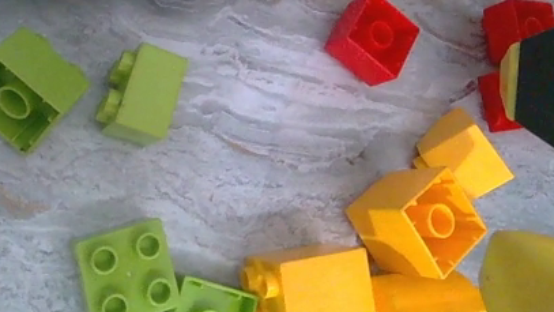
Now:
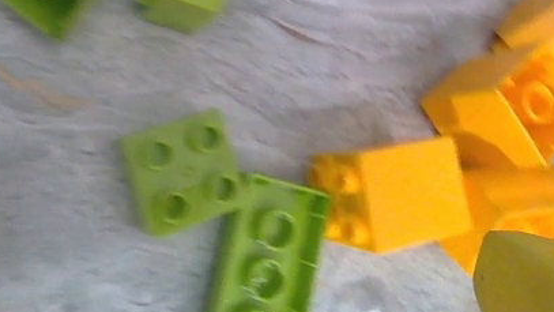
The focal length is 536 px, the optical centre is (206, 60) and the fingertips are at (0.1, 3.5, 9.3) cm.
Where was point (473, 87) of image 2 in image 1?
[385, 204]
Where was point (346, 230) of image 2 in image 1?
out of view
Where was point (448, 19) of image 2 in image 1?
[375, 134]
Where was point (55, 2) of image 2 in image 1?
[23, 121]
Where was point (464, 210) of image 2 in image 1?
out of view
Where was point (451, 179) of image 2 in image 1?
[361, 286]
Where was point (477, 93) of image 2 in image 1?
[386, 210]
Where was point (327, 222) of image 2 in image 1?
out of view
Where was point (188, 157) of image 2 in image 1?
[130, 262]
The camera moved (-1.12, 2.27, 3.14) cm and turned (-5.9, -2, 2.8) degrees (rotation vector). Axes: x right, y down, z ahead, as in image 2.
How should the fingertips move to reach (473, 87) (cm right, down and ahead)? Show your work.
Match in image 1: (385, 204)
Lens distortion: small
With the camera's turn undone = (385, 204) rotated by (5.9, 2, -2.8) degrees = (407, 138)
Parallax in x = 407 - 473 = -66 px
Pixels from centre = 407 - 206 = 201 px
Depth = (focal length · move right - pixels from centre · move ahead) / parallax = (536 · (-1.12) - 201 · 3.14) / (-66) = (-600.32 - 631.14) / (-66) = -1231.46 / (-66) = 18.7 cm
Right of the camera = (x - centre x) · depth / focal length = (473 - 206) · 18.7 / 536 = 9.3 cm
Down from the camera = (y - centre y) · depth / focal length = (87 - 60) · 18.7 / 536 = 0.9 cm
Offset = (right, down, depth) - fingertips = (9.3, 0.9, 18.7) - (0.1, 3.5, 9.3) = (9.2, -2.6, 9.4) cm
Between the fingers? no
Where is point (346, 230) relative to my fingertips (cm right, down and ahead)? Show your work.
Match in image 1: out of view, so can't triangulate
Estimated depth ≈ 17.1 cm
Right of the camera = (x - centre x) · depth / focal length = (346 - 206) · 17.1 / 536 = 4.5 cm
Down from the camera = (y - centre y) · depth / focal length = (230 - 60) · 17.1 / 536 = 5.4 cm
Offset = (right, down, depth) - fingertips = (4.5, 5.4, 17.1) - (0.1, 3.5, 9.3) = (4.4, 1.9, 7.8) cm
Between the fingers? no
